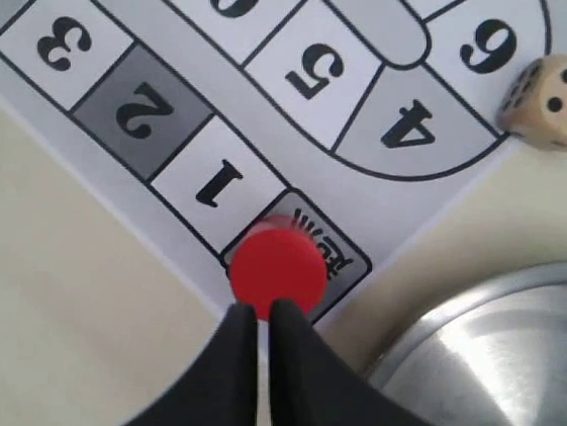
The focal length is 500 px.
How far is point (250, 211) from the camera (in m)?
0.224
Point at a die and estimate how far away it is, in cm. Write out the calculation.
Pixel: (532, 111)
Edges: (532, 63), (532, 144)
Size in pixels = 144 - 63 = 81 px
Real size: about 3.2 cm
Depth = focal length * real size / size in pixels = 500 * 3.2 / 81 = 19.8 cm
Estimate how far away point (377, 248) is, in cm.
22.1
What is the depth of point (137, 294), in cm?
23.0
